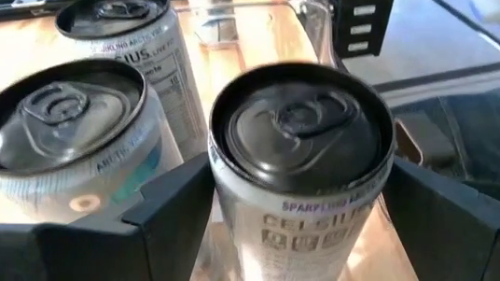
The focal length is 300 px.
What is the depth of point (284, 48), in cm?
40.5
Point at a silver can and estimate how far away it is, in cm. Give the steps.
Position in the image: (301, 130)
Endpoints: (213, 172), (389, 172)
Size in pixels = 389 - 213 = 176 px
Actual size ≈ 4.9 cm
Distance from the camera = focal length × actual size / size in pixels = 300 × 4.9 / 176 = 8.4 cm
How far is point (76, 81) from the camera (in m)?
0.107
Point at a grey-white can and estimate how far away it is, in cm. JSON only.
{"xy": [72, 131], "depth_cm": 8.8}
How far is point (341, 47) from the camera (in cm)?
67.2
